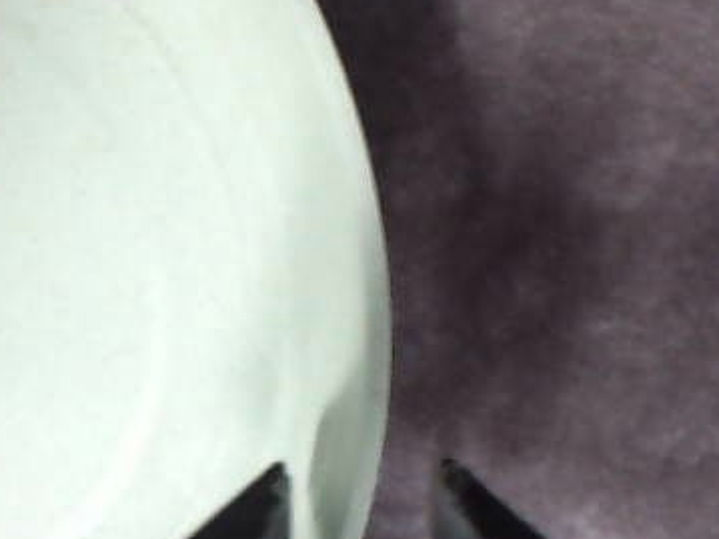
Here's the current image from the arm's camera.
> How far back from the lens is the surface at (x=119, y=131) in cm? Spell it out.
Fifteen centimetres
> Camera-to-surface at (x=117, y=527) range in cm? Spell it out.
Sixteen centimetres
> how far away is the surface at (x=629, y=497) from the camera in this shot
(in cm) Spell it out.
Fourteen centimetres
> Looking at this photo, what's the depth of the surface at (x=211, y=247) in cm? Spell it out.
Fifteen centimetres
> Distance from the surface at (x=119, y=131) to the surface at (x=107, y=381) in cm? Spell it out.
Four centimetres
